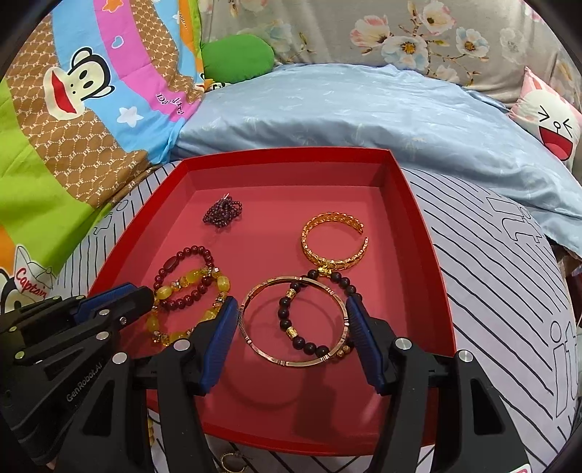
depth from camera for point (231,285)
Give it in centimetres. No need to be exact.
Its depth is about 17 centimetres.
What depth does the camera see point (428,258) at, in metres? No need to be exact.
I'd estimate 0.12 metres.
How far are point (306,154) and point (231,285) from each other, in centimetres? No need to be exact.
Close to 15 centimetres.
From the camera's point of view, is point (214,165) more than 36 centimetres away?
No.
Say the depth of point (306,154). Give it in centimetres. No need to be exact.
Looks like 22 centimetres.
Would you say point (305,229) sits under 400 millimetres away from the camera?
Yes.
